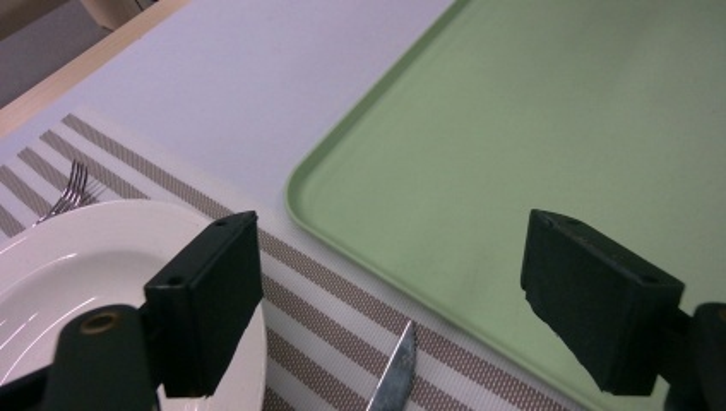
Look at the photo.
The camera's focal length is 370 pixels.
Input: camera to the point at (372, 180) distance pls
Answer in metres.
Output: ~0.254 metres
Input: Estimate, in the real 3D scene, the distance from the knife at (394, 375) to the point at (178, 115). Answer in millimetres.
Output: ~285 millimetres
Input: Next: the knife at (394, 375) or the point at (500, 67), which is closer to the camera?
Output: The knife at (394, 375)
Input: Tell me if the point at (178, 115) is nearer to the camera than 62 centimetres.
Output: Yes
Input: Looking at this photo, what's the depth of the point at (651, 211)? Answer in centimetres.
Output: ~21.2 centimetres
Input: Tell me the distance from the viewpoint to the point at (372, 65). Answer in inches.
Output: ~12.8 inches
